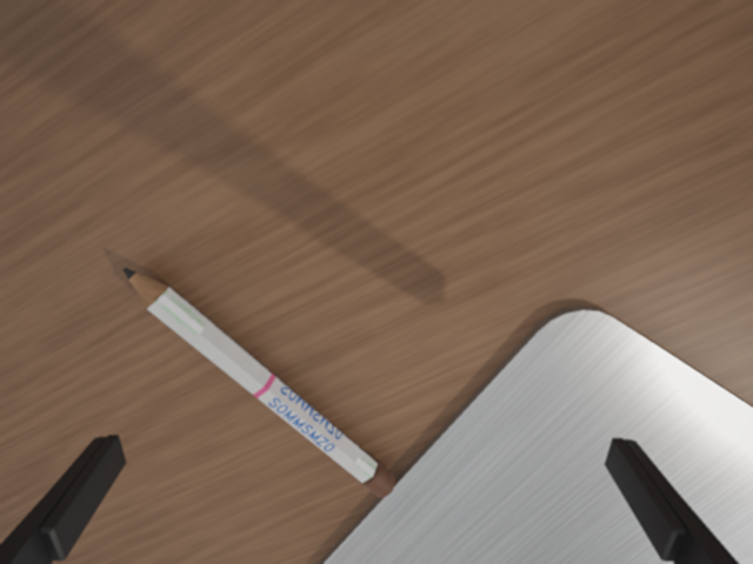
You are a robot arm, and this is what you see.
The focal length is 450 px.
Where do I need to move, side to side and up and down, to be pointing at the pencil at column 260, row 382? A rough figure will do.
Left by 3 cm, up by 0 cm.
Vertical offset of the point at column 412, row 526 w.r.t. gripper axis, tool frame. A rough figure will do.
Down by 6 cm.
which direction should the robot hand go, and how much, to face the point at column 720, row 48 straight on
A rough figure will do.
Right by 7 cm, up by 8 cm.
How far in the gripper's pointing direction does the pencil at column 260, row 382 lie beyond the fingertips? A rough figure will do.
2 cm.
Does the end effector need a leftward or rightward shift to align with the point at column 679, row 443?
Right.
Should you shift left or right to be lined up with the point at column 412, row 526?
Right.
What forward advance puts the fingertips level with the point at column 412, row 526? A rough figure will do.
3 cm.
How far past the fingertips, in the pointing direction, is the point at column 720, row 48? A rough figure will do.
3 cm.
